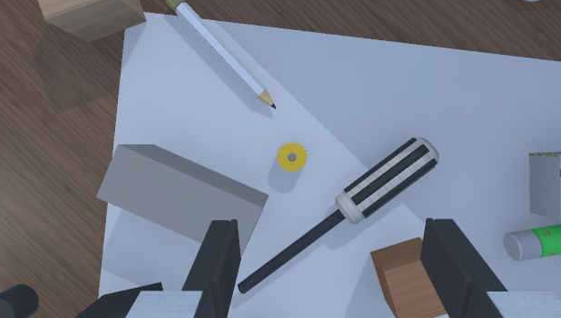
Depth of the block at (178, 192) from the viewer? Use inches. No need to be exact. Estimated at 7 in.
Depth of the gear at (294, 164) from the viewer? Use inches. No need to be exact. Estimated at 8 in.
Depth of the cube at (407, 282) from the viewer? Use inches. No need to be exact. Estimated at 8 in.
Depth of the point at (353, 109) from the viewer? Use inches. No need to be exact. Estimated at 9 in.
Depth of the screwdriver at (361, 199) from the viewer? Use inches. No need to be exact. Estimated at 8 in.
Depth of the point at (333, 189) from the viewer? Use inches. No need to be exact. Estimated at 9 in.
